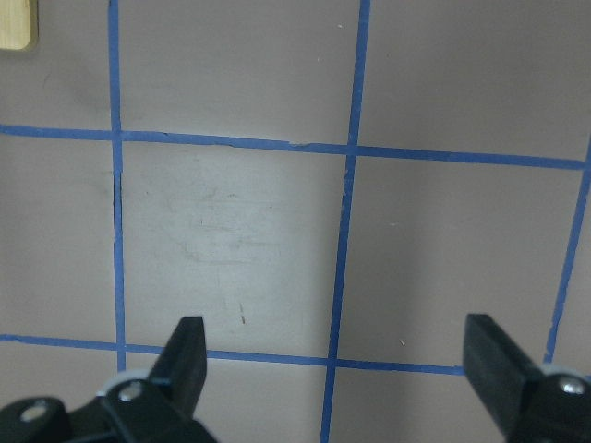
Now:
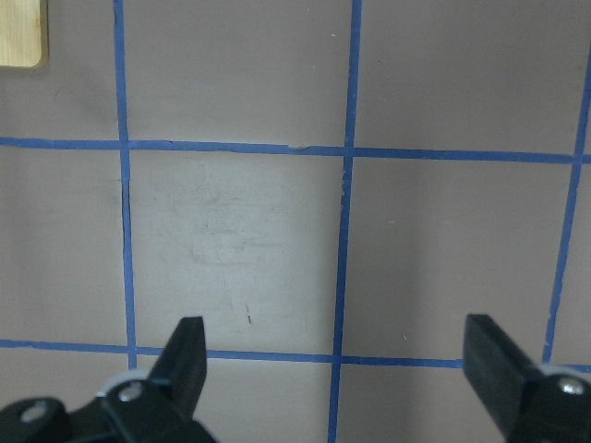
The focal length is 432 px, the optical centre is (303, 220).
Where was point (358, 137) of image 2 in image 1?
[363, 136]
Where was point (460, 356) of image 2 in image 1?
[459, 363]
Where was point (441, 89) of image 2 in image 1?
[451, 88]
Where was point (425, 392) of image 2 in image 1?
[421, 398]
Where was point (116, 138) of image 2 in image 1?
[109, 128]
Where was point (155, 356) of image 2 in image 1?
[148, 355]
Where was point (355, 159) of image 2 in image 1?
[358, 158]
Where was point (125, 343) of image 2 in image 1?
[113, 340]
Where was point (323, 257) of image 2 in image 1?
[321, 258]
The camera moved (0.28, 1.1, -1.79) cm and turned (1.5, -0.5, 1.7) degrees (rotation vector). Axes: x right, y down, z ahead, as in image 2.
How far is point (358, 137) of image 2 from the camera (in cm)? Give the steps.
Same point in image 1: (363, 136)
Lens distortion: small
Corrected for the turn = (363, 136) rotated by (-1.5, 0.5, -1.7) degrees = (364, 146)
Shift in y = 146 - 137 = 9 px, too small to triangulate
Depth: about 45.1 cm
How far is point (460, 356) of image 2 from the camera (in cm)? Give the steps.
Same point in image 1: (459, 363)
Lens distortion: small
Corrected for the turn = (459, 363) rotated by (-1.5, 0.5, -1.7) degrees = (469, 371)
Shift in y = 371 - 356 = 15 px
Pixels from centre = 371 - 220 = 151 px
Depth = (focal length * move down - pixels from centre * move ahead) / shift = (432 * 1.1 - 151 * (-1.79)) / 15 = (475.2 - (-270.29)) / 15 = 745.49 / 15 = 49.7 cm
